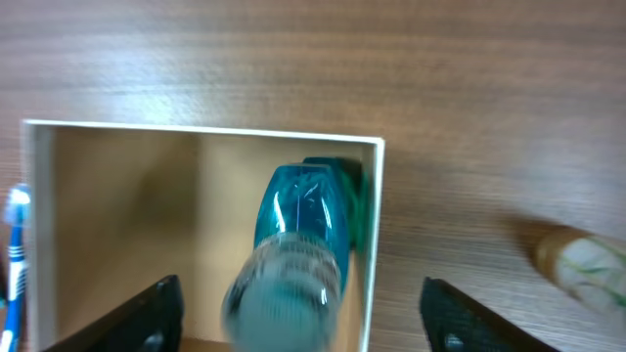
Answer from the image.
Q: For the container at (149,191), what's the left/right correction for the gripper? [m] Answer in JSON. Use signs: + is left.
A: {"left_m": 0.137}
Q: how far from the teal bottle are the gripper tips right now
[m] Answer in JSON.
A: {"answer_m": 0.018}
Q: How far from the camera would you say the container at (149,191) is? [m] Answer in JSON.
A: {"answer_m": 0.266}
